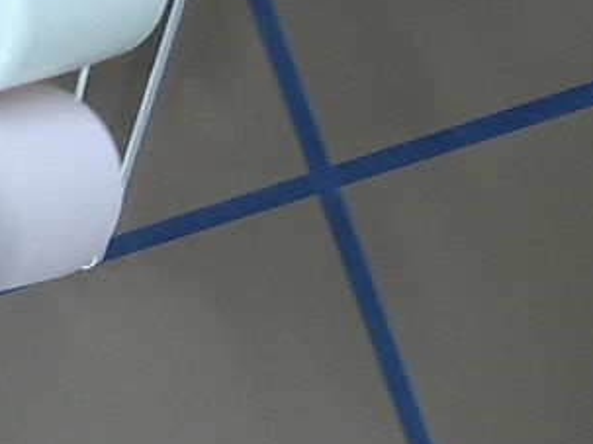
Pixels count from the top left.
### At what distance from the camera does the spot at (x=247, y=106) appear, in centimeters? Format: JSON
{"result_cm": 40.2}

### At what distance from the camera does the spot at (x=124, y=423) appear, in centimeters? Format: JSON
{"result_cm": 42.0}

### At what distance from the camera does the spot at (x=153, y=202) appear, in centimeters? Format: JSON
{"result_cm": 40.9}

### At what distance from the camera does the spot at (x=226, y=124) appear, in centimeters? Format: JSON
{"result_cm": 40.3}

